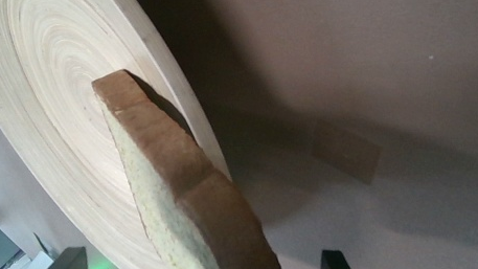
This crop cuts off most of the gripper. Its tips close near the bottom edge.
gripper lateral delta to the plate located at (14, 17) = 15 cm to the left
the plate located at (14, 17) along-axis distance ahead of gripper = 14 cm
